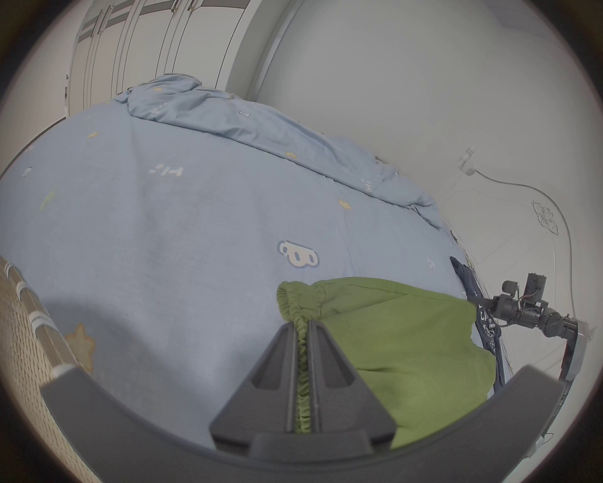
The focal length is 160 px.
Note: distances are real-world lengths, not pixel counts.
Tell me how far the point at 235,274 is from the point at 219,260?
2.1 centimetres

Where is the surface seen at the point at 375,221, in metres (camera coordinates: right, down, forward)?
(0.167, -0.046, 0.352)

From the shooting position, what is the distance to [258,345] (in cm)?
11.2

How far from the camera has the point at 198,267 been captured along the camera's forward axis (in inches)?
5.06

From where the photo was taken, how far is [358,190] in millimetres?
441

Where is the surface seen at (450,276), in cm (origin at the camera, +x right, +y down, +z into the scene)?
(46.5, 11.0, 39.4)

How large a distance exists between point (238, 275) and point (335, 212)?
0.211m

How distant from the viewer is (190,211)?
159 mm

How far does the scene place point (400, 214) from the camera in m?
0.495

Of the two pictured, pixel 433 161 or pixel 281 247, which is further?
pixel 433 161

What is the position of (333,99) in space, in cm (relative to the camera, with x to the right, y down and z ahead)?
(24.3, -108.9, 98.7)

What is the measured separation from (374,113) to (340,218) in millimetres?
1369

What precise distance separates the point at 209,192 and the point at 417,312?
32.9 cm

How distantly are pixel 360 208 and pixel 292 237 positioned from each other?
22.8 centimetres

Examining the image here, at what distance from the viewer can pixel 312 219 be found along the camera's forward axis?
9.80 inches

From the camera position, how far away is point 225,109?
33.4 centimetres

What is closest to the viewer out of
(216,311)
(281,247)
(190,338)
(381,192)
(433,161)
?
(190,338)

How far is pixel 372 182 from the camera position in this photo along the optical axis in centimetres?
45.8

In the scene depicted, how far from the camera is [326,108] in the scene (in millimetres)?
1043

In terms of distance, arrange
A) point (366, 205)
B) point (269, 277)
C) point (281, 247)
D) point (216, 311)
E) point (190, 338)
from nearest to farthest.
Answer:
1. point (190, 338)
2. point (216, 311)
3. point (269, 277)
4. point (281, 247)
5. point (366, 205)

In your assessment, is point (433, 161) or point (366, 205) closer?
point (366, 205)

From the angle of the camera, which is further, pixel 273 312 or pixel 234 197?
pixel 234 197

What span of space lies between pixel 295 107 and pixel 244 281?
1.396 m
